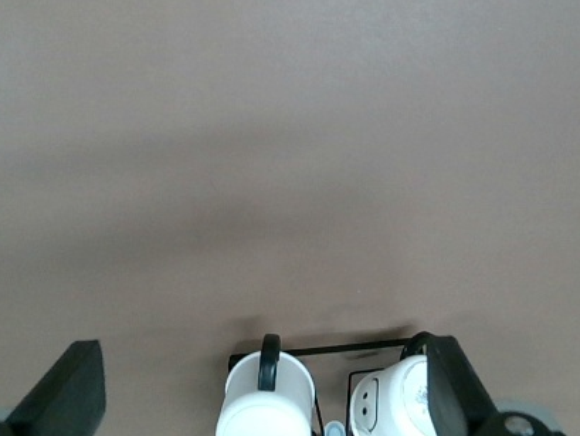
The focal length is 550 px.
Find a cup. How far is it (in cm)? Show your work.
Location: (263, 435)
Edge pixels: (223, 404), (310, 415)
Span in the image = sqrt((310 - 223)**2 + (415 - 404)**2) = 88 px
True span ~ 8.0 cm
Depth = focal length * true span / span in the image = 550 * 8.0 / 88 = 50.0 cm
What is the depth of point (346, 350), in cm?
63.7
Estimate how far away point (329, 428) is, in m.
0.505
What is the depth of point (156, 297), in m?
0.628
